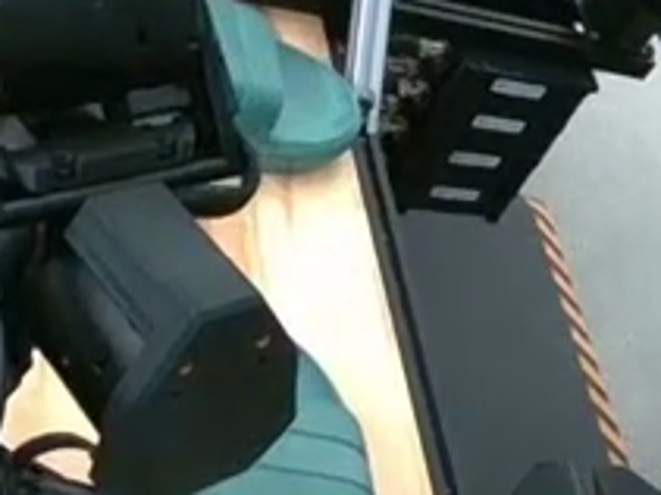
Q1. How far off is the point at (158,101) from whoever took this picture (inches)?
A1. 11.7in

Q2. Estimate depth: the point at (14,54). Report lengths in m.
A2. 0.267m

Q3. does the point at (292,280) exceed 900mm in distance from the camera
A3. no

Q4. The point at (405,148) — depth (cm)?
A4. 83.4cm

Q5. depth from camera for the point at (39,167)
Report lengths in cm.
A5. 27.3cm

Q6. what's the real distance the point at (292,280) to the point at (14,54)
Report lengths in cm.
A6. 32.5cm

